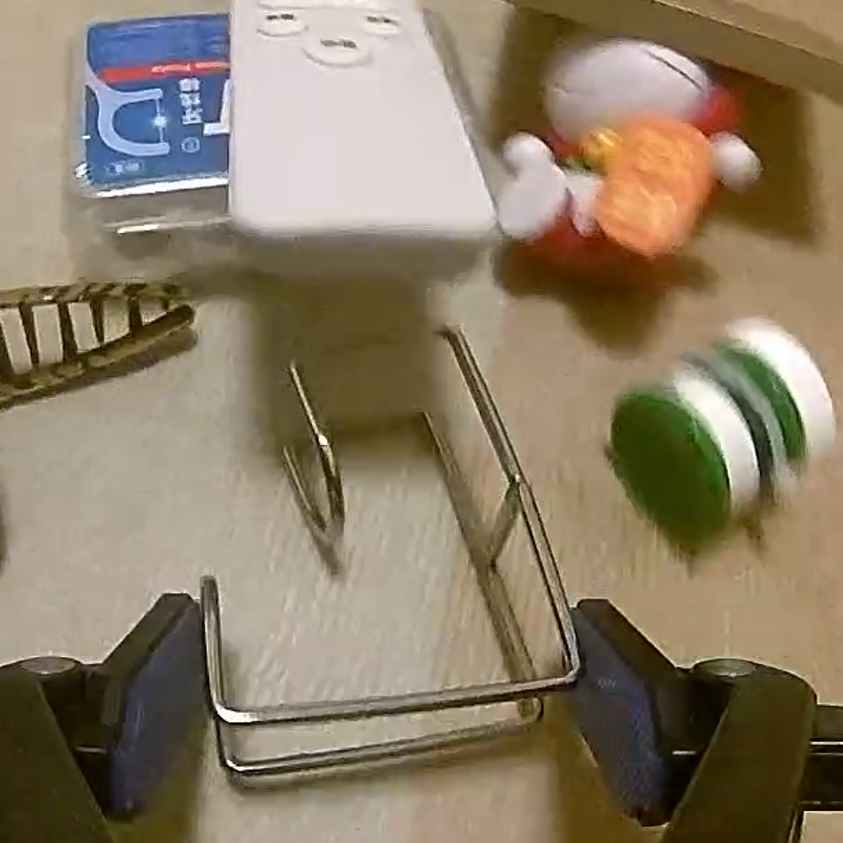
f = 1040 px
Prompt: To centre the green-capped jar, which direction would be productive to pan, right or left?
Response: Right

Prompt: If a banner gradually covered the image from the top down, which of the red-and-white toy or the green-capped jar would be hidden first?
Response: The red-and-white toy

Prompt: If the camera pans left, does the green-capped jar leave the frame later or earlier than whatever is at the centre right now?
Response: Earlier

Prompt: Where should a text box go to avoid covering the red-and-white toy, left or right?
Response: Left

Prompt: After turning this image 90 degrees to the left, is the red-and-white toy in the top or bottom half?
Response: Top

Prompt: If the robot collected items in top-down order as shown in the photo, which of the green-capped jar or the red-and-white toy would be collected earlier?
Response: The red-and-white toy

